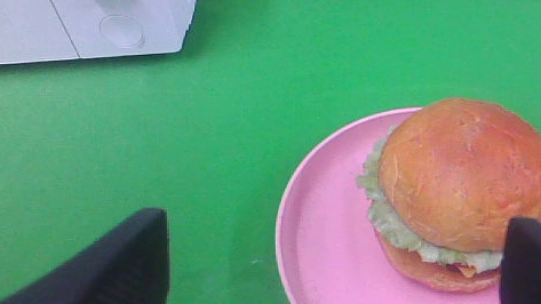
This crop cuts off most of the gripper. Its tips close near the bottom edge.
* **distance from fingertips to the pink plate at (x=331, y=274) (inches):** 10.7
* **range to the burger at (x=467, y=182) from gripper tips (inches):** 7.7
